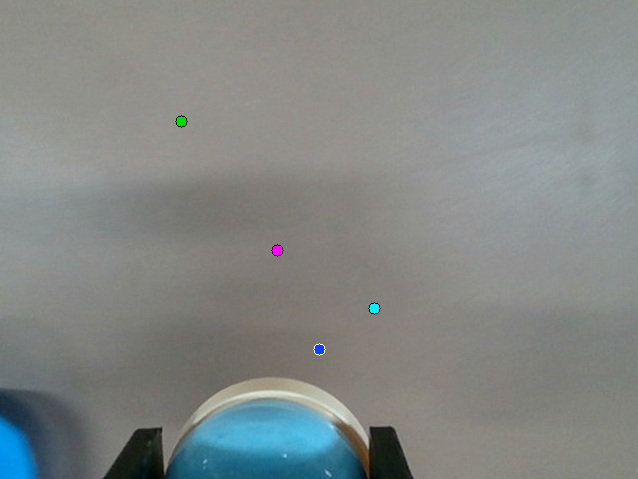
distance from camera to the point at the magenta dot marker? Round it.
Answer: 29 centimetres
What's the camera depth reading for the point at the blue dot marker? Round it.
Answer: 30 centimetres
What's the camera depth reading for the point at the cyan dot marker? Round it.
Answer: 29 centimetres
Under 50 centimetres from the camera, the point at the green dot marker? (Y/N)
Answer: Y
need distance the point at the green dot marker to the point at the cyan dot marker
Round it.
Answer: 14 centimetres
